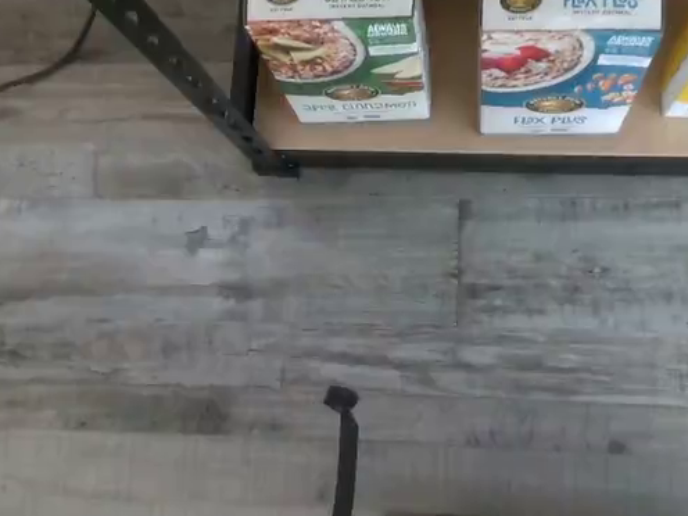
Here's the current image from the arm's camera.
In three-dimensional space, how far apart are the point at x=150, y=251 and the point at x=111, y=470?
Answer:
I get 23.0 centimeters.
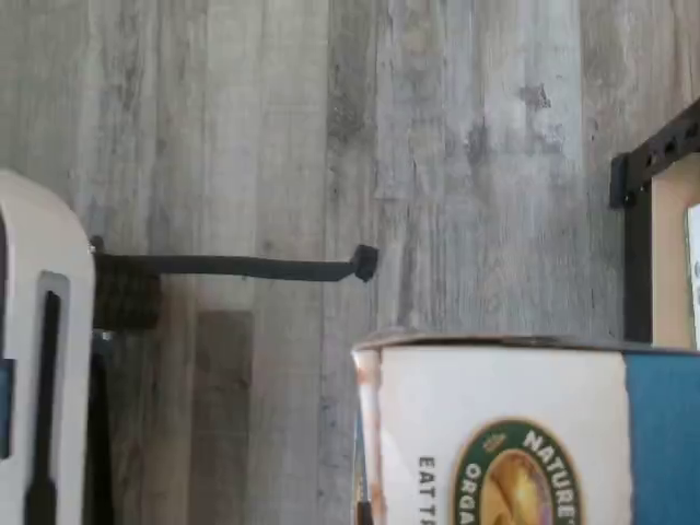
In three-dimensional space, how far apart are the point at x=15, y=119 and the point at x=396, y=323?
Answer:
I get 43.3 centimeters.
